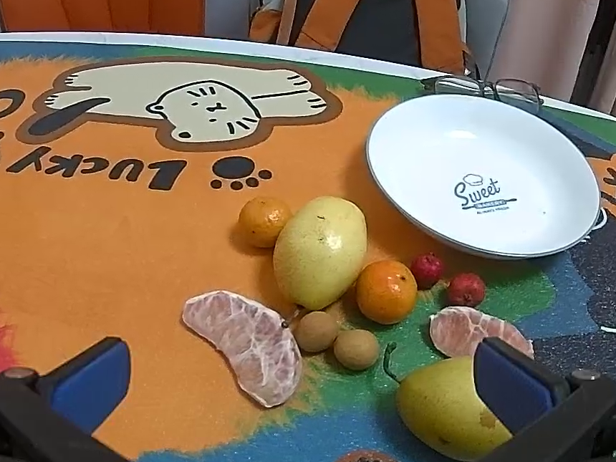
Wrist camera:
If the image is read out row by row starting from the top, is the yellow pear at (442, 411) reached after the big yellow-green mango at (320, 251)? yes
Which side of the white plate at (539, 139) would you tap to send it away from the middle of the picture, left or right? left
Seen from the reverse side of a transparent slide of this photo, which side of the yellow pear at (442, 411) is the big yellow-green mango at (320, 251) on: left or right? right
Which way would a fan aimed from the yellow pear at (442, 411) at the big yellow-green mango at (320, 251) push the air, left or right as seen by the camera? left
